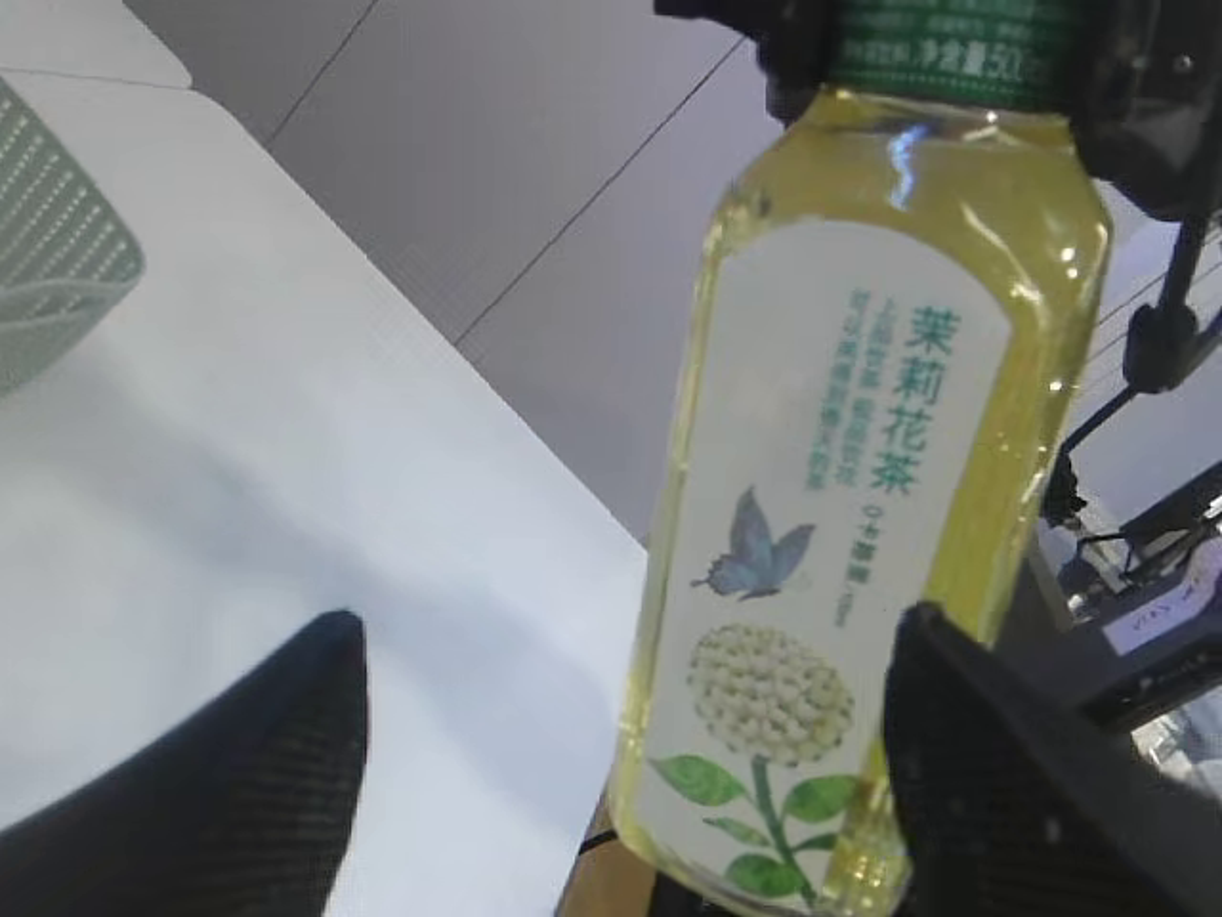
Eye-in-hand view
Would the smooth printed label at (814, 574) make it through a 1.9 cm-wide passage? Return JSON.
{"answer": false}

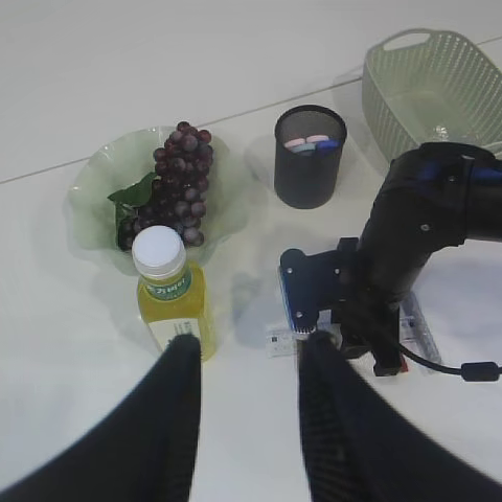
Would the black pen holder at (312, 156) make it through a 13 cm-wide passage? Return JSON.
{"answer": true}

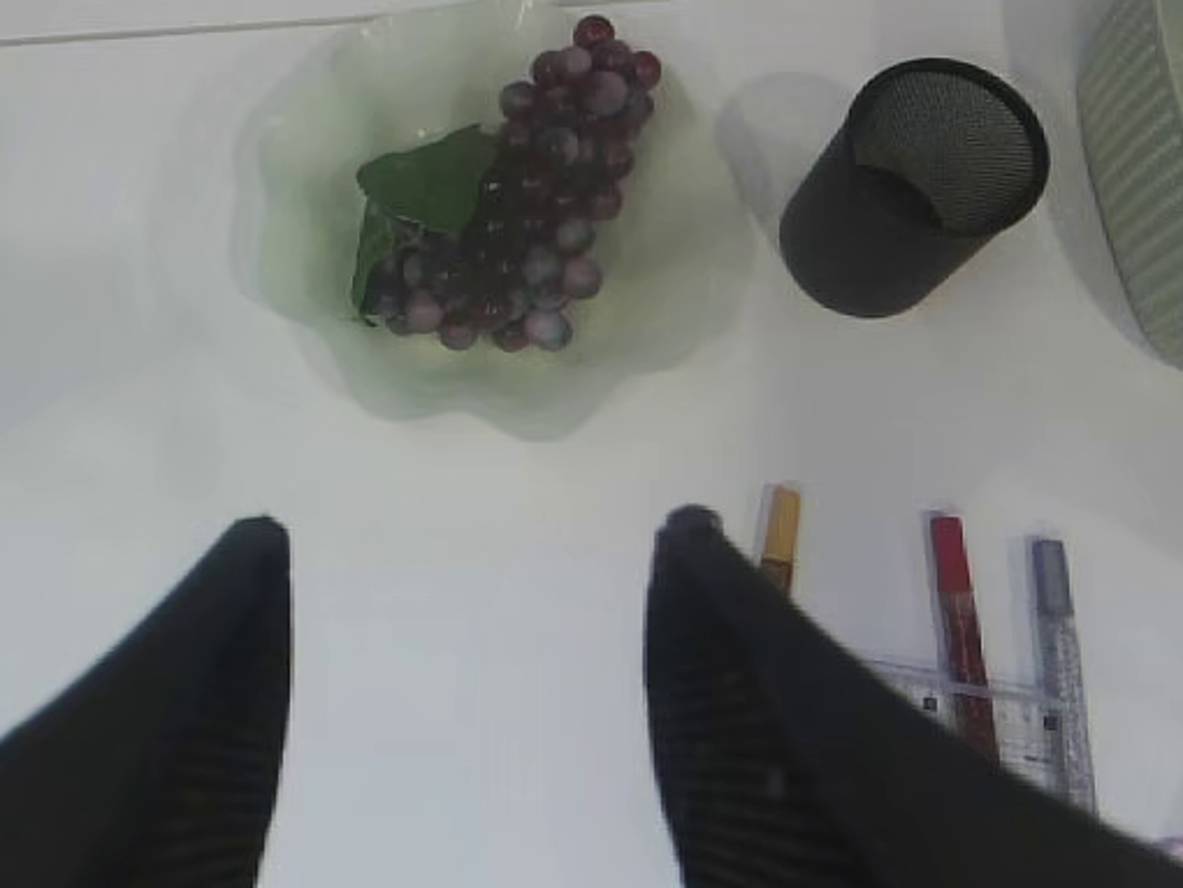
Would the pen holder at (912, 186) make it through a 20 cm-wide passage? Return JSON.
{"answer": true}

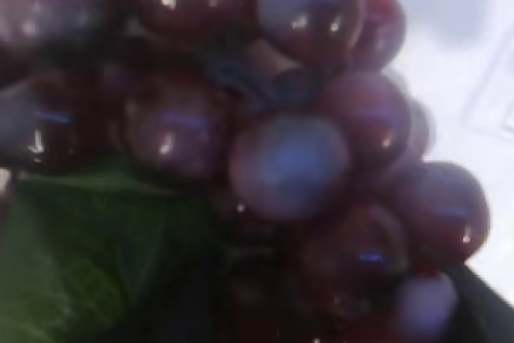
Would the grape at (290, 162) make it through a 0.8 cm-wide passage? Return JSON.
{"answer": false}

